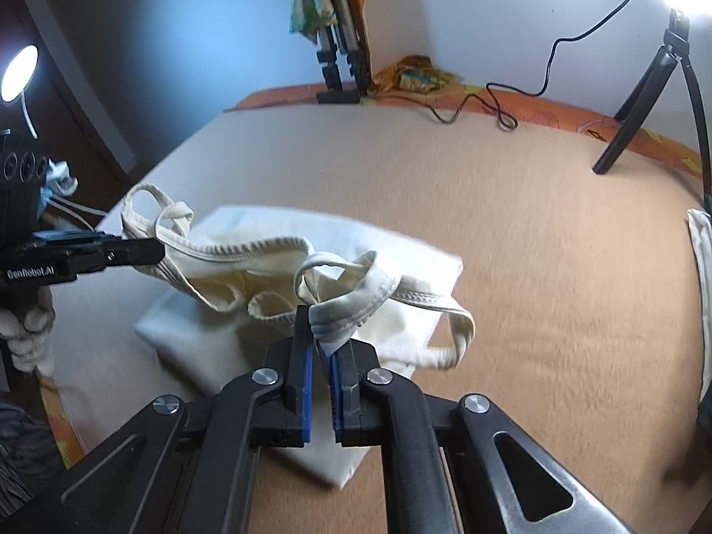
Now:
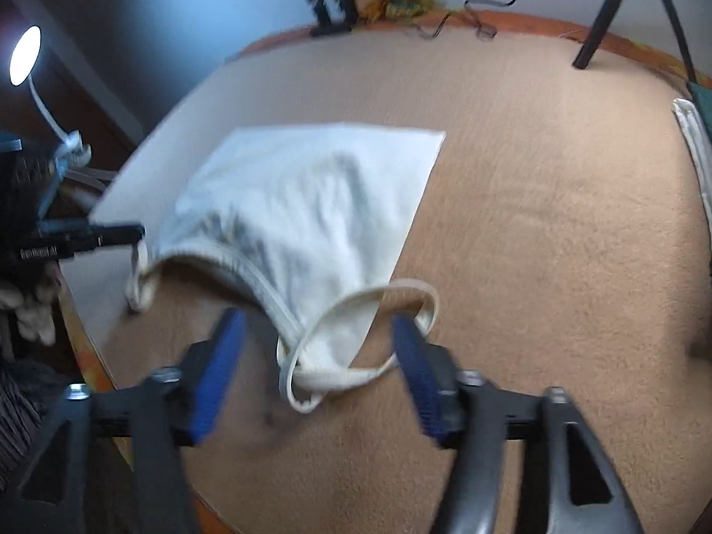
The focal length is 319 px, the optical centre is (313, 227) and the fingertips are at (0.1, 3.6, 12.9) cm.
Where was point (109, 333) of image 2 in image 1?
[87, 410]
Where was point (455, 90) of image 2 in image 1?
[472, 197]
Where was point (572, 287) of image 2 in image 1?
[566, 437]
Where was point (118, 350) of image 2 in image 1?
[94, 430]
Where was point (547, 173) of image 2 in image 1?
[560, 314]
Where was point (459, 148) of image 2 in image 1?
[474, 278]
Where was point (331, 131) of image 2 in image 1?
[341, 228]
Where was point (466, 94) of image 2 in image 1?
[484, 203]
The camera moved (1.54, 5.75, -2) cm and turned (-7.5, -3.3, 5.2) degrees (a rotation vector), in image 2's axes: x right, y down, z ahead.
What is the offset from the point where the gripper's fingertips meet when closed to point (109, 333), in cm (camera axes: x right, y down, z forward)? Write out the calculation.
Match in image 1: (87, 410)
Lens distortion: too large to triangulate
Estimated depth ≈ 26.3 cm
Right of the camera ≈ -20.7 cm
Down from the camera ≈ 10.7 cm
From the fingertips = (right, down, depth) − fingertips = (-20.7, 10.7, 26.3) − (0.1, 3.6, 12.9) = (-20.8, 7.1, 13.4) cm
If I closed now, would that point be between the fingertips? no
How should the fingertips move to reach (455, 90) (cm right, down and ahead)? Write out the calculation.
Match in image 1: (472, 197)
Lens distortion: too large to triangulate
Estimated depth ≈ 25.3 cm
Right of the camera ≈ 13.1 cm
Down from the camera ≈ -12.6 cm
From the fingertips = (right, down, depth) − fingertips = (13.1, -12.6, 25.3) − (0.1, 3.6, 12.9) = (13.0, -16.2, 12.4) cm
If I closed now, would that point be between the fingertips? no
